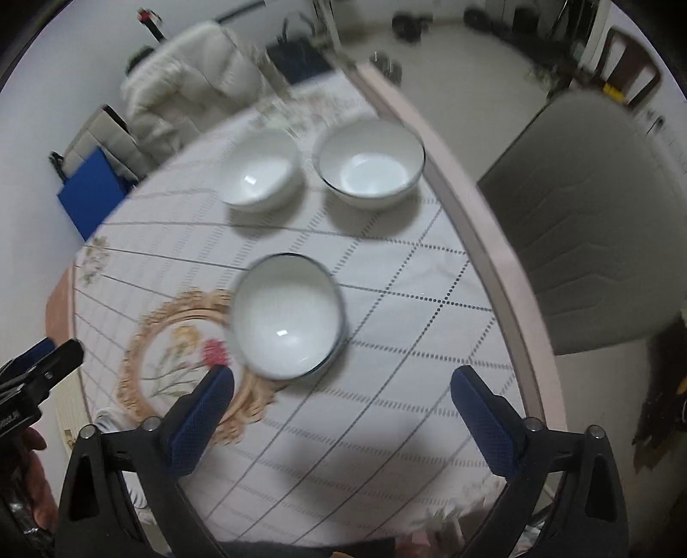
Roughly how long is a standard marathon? A standard marathon is about 42.2 kilometres long.
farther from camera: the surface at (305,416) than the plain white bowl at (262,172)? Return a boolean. False
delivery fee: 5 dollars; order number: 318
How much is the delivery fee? The delivery fee is 5 dollars.
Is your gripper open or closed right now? It is open.
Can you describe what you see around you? I'm looking down at a table with a pale cover, and three white bowls are sitting on it. A grey chair is to the right of the table, and more furniture and assorted items are on the floor in the background. My two gripper fingers reach in from the bottom of the view.
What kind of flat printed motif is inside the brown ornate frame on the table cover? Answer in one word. Flowers
